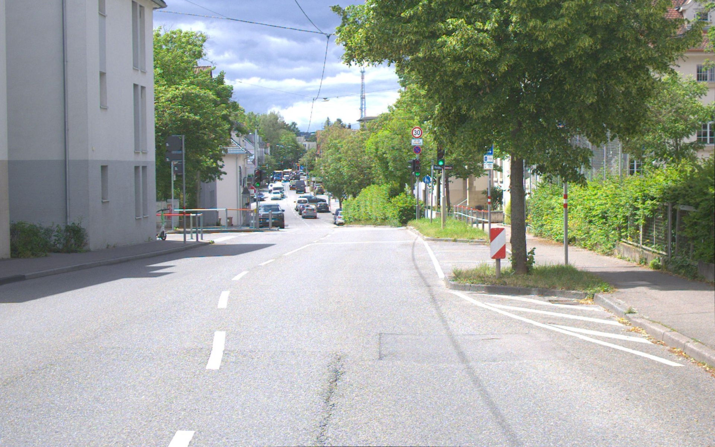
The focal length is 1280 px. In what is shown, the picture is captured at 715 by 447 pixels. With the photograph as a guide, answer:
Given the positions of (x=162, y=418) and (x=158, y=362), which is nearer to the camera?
(x=162, y=418)

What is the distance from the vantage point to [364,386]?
10.6 meters

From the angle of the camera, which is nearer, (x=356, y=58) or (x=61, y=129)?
(x=356, y=58)

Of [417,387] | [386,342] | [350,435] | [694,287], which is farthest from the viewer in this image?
[694,287]

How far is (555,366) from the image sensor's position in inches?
463

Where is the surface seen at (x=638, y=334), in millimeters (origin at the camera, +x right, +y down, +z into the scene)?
(3214, 1301, 14480)

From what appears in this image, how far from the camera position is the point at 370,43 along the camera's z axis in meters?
20.8

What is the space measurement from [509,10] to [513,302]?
5.27 m

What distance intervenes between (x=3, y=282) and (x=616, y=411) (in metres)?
15.7

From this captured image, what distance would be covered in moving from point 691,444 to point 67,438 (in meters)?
3.96

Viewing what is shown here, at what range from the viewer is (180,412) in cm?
906

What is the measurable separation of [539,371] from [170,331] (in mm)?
4867

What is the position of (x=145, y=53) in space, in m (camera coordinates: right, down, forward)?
(-7.21, -5.64, 43.78)

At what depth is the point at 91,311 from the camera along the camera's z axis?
660 inches

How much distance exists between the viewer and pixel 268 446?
26.1 feet

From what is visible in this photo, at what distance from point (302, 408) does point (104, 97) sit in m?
30.0

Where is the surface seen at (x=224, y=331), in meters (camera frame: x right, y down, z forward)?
(-1.46, 1.25, 14.31)

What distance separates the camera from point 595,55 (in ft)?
67.0

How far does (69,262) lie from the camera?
2950 centimetres

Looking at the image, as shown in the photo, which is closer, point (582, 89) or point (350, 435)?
point (350, 435)

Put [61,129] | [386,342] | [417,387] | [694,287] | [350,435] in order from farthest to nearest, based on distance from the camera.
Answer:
[61,129] → [694,287] → [386,342] → [417,387] → [350,435]

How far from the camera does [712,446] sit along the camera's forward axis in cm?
795

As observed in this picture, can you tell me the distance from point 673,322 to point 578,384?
457 cm
